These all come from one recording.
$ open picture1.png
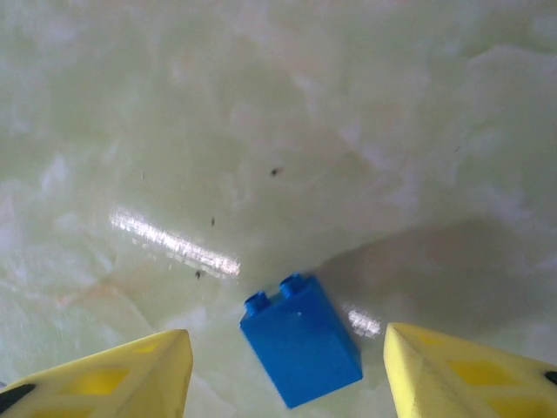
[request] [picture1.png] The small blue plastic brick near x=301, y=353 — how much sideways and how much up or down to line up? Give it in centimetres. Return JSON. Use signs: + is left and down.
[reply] {"left_cm": -0.6, "down_cm": 2.7}
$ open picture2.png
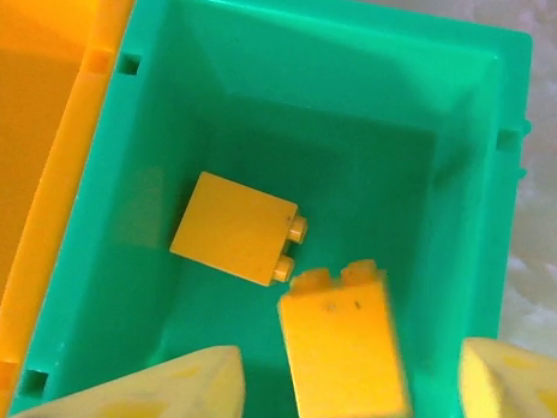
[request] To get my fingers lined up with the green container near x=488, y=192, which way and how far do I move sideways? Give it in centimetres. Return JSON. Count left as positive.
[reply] {"left_cm": -3.9}
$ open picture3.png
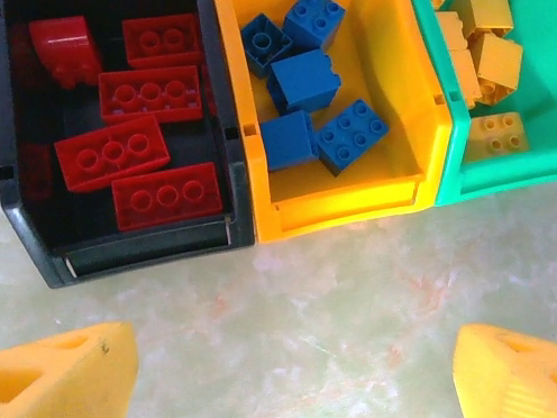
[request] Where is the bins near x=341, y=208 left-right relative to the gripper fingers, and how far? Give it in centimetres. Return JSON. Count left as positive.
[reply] {"left_cm": -2.7}
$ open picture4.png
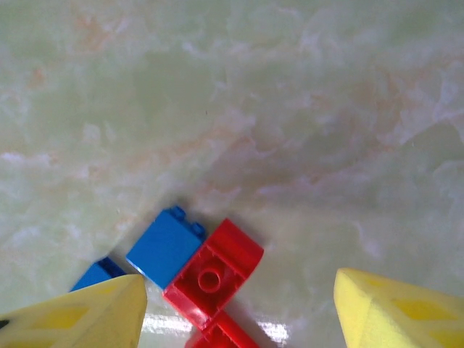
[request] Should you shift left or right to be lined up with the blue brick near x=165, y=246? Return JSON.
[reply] {"answer": "left"}
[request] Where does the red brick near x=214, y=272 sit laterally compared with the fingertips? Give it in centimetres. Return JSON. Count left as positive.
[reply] {"left_cm": 1.3}
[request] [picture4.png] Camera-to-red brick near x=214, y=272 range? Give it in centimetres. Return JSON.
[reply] {"answer_cm": 16.1}
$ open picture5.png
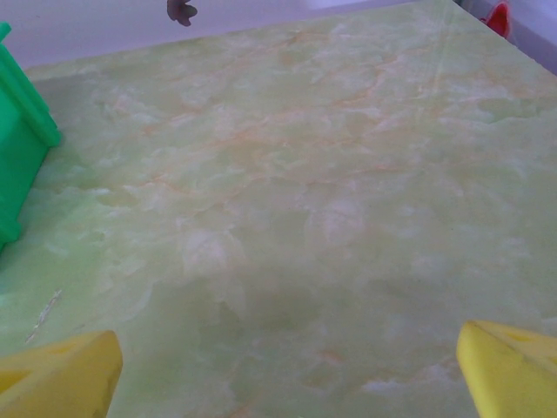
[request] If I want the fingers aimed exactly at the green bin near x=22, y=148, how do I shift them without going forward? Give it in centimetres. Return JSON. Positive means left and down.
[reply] {"left_cm": 17.7, "down_cm": -1.5}
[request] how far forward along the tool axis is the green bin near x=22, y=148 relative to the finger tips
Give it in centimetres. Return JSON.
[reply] {"answer_cm": 15.3}
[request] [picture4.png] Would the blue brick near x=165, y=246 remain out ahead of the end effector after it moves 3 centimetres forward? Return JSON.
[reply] {"answer": true}
